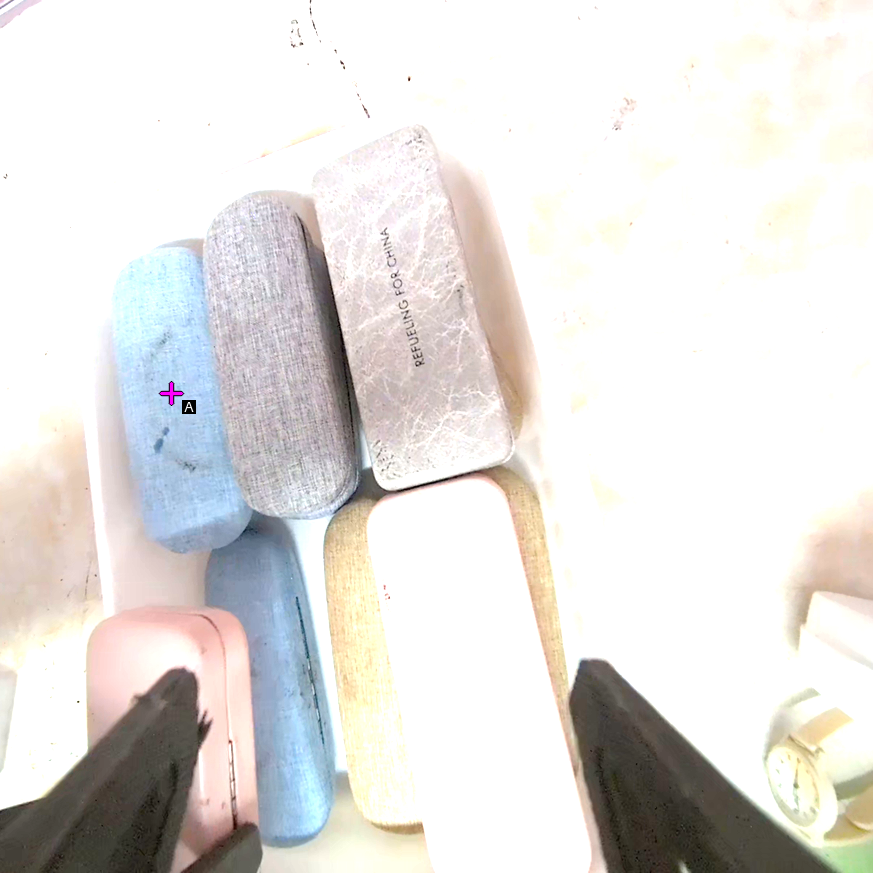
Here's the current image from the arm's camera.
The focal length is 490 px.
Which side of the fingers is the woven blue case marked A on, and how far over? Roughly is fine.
left: 119 mm
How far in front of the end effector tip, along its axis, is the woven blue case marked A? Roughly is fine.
around 192 mm
